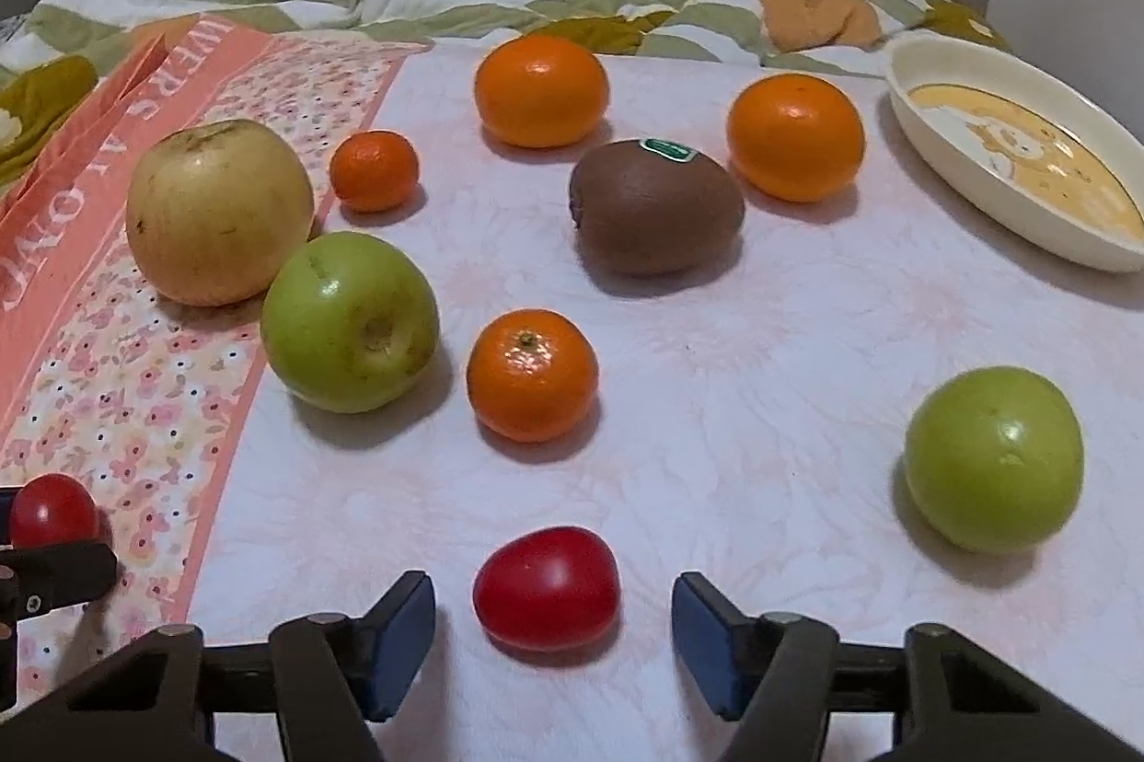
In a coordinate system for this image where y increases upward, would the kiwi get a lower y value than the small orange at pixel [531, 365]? no
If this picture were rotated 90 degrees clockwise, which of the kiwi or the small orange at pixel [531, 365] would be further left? the small orange
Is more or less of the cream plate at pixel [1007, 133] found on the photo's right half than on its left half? more
